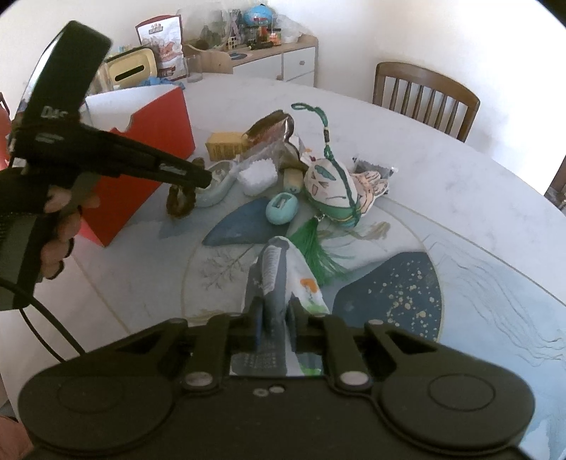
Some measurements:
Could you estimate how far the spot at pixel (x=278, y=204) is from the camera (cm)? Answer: The spot at pixel (x=278, y=204) lies at roughly 26.4 cm from the camera.
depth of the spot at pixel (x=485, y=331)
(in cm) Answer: The spot at pixel (x=485, y=331) has a depth from the camera of 18.5 cm.
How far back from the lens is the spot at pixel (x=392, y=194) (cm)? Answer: The depth of the spot at pixel (x=392, y=194) is 30.3 cm.
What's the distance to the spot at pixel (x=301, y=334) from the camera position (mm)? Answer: The distance from the camera to the spot at pixel (x=301, y=334) is 88 mm.
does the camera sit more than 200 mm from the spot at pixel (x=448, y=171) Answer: Yes
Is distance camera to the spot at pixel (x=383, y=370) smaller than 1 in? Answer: No
